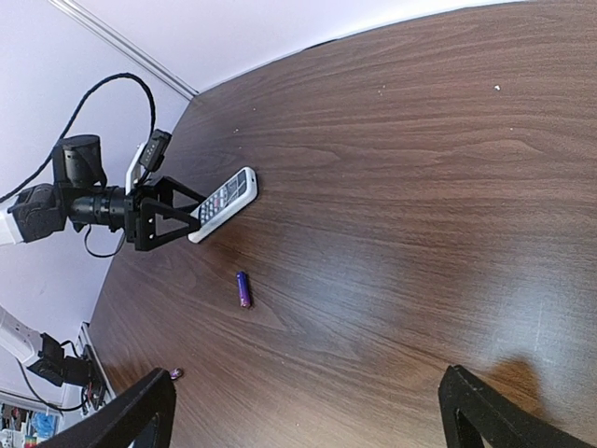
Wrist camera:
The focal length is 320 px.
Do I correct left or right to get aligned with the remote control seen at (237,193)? left
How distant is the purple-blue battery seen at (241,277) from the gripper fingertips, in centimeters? 26.3 centimeters
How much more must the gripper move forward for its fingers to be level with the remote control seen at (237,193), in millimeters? 325 millimeters
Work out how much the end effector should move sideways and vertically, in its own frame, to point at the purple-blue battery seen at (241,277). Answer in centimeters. left 7.1 centimeters, then down 10.8 centimeters
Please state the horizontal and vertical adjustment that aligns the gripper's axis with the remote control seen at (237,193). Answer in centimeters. left 8.8 centimeters, then down 4.2 centimeters
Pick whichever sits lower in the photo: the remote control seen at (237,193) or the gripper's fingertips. the gripper's fingertips
